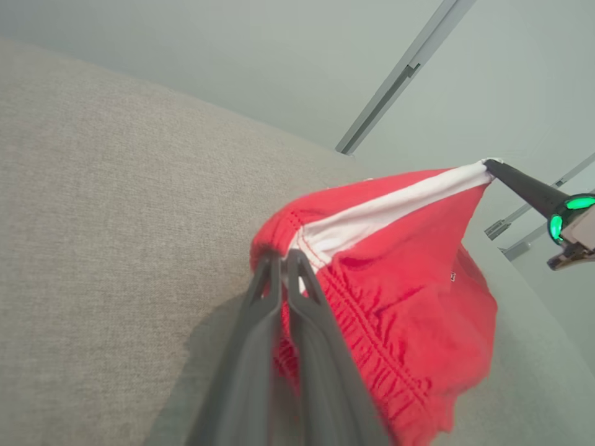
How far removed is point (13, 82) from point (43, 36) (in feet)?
1.214

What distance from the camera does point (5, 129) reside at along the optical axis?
16.1cm

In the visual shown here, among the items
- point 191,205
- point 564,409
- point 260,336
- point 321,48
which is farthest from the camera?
point 321,48

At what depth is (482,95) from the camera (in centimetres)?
80.1

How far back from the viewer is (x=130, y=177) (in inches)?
7.34

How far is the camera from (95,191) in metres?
0.166

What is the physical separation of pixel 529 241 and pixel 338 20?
3.948ft

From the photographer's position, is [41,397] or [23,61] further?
[23,61]

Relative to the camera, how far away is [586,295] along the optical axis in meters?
1.081

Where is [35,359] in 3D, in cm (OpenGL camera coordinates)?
(-9.7, -5.1, -10.5)

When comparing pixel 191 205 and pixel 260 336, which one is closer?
pixel 260 336

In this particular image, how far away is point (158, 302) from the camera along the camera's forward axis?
14.4cm

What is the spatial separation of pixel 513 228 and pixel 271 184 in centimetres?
150.3

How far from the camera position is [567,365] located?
15.08 inches

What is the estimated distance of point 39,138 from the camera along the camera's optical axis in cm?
17.0

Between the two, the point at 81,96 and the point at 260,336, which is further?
the point at 81,96

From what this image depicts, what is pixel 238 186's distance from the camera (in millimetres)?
241

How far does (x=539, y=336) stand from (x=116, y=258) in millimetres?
489

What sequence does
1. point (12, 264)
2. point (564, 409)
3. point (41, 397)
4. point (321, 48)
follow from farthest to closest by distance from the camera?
point (321, 48) → point (564, 409) → point (12, 264) → point (41, 397)

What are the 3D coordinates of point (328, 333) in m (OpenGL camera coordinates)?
(0.007, -0.026, -0.071)

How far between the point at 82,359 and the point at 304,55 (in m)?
0.620

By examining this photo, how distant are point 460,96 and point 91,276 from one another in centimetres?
89.5

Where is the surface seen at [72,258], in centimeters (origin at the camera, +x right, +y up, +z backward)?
(-10.4, -1.6, -13.5)
